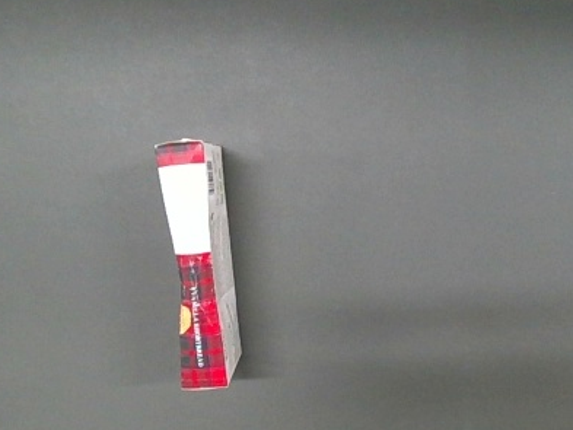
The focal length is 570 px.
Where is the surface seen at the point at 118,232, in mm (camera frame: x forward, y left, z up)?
(537, 156, -17)

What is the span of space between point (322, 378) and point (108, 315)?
217mm

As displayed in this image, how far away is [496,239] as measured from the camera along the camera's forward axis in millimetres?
523

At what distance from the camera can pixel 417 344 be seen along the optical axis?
53.8 centimetres

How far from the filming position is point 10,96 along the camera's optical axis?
528mm

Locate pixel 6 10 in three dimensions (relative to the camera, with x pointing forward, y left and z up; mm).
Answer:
(520, 244, 177)

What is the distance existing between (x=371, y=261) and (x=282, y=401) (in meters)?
0.166

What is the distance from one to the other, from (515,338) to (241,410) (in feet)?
0.916

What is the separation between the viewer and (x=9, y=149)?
0.532 meters

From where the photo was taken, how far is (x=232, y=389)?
566 millimetres

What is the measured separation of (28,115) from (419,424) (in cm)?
47.4

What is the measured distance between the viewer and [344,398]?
1.799 ft

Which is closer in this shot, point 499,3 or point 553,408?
point 499,3

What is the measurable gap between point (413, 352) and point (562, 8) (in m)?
0.338

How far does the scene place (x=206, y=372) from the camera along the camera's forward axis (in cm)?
48.9

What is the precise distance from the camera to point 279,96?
1.699ft

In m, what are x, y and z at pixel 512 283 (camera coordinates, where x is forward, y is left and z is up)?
(0.527, -0.216, -0.065)

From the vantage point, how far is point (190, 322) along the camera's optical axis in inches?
19.13
